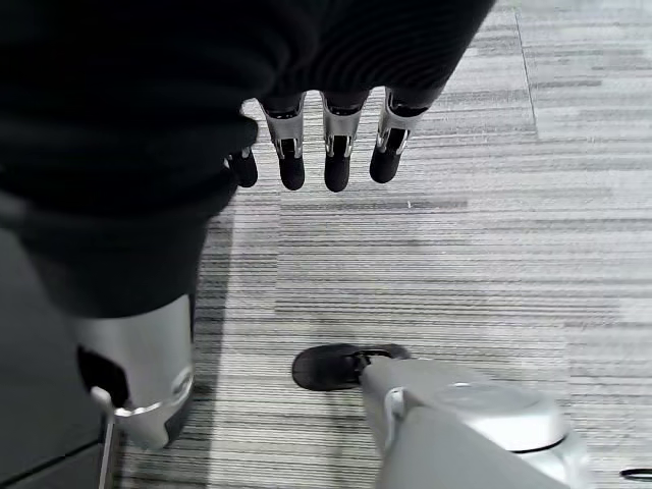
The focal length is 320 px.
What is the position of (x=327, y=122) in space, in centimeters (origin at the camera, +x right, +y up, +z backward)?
(0.8, 6.8, -15.8)

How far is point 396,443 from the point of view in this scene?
203mm

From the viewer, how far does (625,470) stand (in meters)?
0.46

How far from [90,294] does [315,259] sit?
0.51 metres

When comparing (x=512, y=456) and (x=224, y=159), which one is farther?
(x=512, y=456)

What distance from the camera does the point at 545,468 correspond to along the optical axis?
0.19m

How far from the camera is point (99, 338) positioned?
0.201 feet

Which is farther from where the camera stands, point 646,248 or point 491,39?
point 491,39

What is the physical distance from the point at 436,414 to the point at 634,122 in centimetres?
67.9

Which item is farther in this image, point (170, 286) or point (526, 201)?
point (526, 201)

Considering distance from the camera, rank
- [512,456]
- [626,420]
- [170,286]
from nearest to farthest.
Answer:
1. [170,286]
2. [512,456]
3. [626,420]

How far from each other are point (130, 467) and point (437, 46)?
68.6cm

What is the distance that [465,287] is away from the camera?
1.734 feet

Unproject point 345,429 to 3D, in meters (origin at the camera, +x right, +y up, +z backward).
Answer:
(0.056, -0.268, -0.512)

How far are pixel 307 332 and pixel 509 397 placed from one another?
13.77 inches

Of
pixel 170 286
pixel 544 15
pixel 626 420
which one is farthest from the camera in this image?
pixel 544 15

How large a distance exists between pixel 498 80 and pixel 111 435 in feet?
2.53

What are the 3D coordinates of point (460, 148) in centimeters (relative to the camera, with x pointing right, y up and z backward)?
(26.6, 20.0, -57.1)

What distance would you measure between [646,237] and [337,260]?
0.50 meters

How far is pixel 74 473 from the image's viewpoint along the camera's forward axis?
0.24 m

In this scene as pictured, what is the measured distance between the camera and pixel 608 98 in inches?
21.99

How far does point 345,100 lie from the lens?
0.416ft

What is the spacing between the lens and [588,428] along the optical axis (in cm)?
47.8
